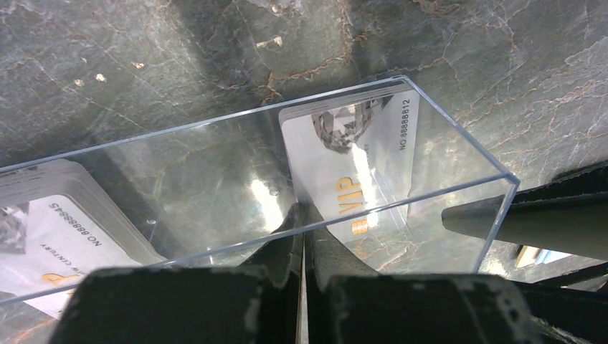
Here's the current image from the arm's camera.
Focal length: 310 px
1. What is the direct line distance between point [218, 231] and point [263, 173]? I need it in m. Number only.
0.046
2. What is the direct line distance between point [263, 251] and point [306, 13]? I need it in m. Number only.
0.077
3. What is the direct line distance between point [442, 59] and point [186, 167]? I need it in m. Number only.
0.115
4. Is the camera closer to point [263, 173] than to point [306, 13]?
No.
